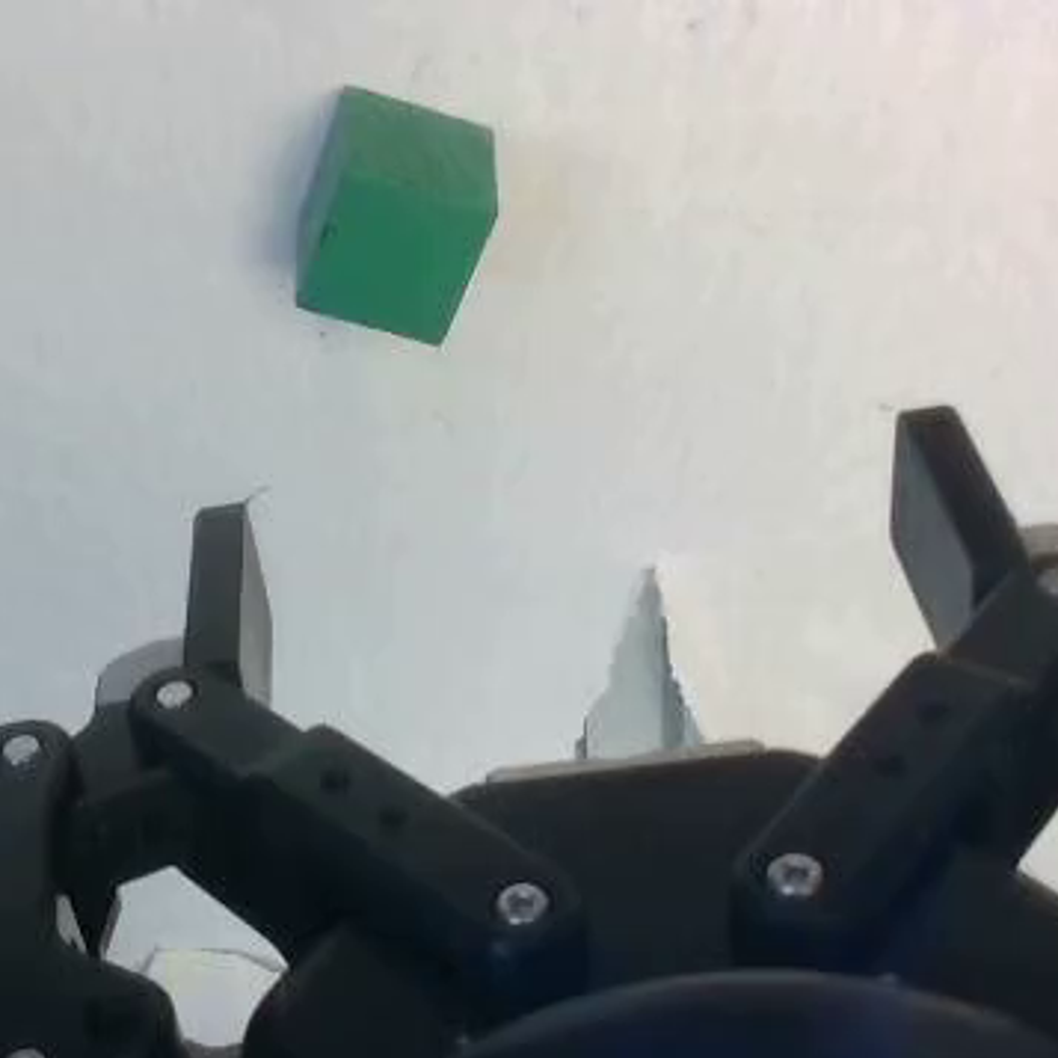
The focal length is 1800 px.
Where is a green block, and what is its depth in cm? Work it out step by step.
Location: (398, 211)
Edge pixels: (365, 323), (430, 111)
Apparent size = √((430 − 365)² + (323 − 111)²) = 222 px
True size ≈ 6.6 cm
Depth = focal length × true size ÷ apparent size = 1800 × 6.6 ÷ 222 = 53.5 cm
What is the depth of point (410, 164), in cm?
53.2
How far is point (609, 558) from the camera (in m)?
0.688
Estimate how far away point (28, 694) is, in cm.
75.3
